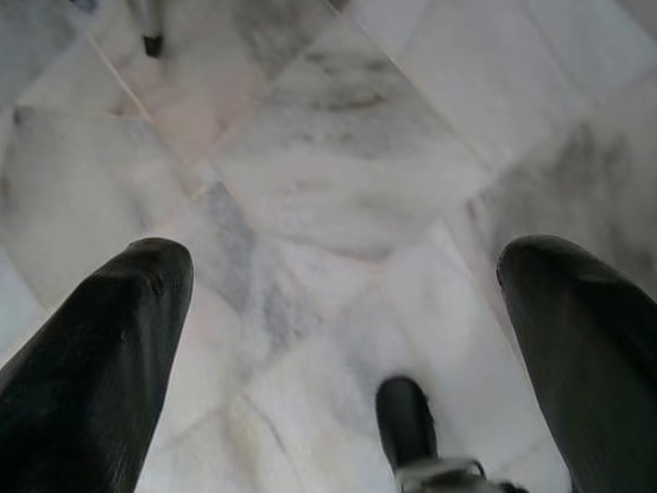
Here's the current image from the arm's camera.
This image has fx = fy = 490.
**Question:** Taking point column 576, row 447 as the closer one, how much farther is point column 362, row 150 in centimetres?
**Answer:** 62.5

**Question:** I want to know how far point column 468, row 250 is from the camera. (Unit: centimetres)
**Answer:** 67.7

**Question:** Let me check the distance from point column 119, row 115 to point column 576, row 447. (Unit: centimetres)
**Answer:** 80.2

